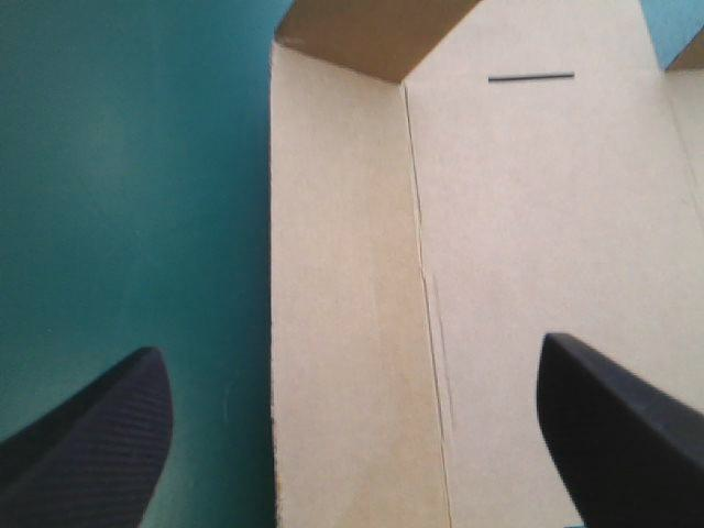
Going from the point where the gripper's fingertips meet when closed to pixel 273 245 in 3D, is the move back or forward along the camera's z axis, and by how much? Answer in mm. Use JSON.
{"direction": "forward", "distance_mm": 151}

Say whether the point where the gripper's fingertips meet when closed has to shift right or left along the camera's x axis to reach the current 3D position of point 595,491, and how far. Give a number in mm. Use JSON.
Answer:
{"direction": "right", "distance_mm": 42}

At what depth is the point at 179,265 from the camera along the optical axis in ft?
1.078

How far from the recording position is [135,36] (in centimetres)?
38.7

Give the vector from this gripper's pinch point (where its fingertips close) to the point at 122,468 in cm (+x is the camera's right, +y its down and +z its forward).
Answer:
(-4.1, 0.9, -2.3)

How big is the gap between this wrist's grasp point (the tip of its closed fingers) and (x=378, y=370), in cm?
17.3

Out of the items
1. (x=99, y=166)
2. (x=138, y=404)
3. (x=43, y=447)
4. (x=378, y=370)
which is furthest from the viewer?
(x=99, y=166)

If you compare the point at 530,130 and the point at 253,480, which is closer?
the point at 253,480

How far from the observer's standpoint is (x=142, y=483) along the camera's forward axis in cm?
10.5

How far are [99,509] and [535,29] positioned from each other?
0.401 m

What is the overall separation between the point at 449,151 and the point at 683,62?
0.176 m

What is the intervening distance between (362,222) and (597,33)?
0.233m

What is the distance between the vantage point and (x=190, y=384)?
30.6 centimetres

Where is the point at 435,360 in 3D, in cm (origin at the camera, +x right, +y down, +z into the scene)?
(5.0, 7.0, 31.1)

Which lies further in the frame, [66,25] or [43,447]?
[66,25]

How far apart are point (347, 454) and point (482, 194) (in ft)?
0.589

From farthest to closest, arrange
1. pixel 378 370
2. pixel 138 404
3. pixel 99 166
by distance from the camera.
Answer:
pixel 99 166
pixel 378 370
pixel 138 404

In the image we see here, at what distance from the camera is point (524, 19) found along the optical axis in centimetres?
39.7

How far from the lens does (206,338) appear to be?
0.314 meters

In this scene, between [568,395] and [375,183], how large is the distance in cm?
23.5

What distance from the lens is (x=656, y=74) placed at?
1.249 ft

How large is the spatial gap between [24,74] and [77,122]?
0.185 ft

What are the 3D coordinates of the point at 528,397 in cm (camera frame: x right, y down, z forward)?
(10.1, 9.0, 30.5)

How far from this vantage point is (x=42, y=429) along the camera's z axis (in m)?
0.085

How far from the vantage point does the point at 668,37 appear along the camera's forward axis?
38.3 centimetres

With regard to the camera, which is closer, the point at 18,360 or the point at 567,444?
the point at 567,444

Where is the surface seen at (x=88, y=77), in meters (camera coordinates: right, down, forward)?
(-0.176, -0.109, 0.374)
